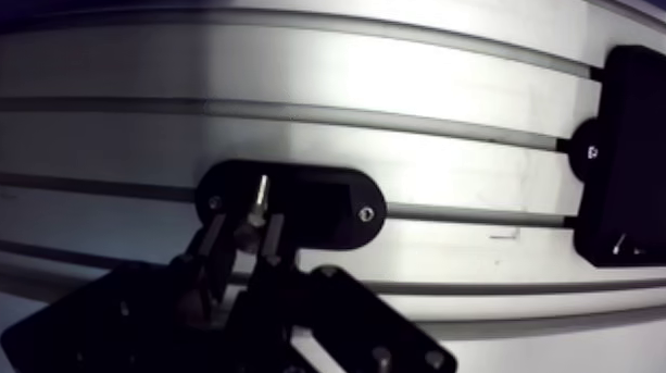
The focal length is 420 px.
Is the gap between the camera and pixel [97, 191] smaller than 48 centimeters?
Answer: yes
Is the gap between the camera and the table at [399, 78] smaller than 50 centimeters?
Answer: yes
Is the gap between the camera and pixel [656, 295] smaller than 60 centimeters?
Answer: yes
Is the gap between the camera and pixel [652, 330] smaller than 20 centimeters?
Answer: no
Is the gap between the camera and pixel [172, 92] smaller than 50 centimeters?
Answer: yes
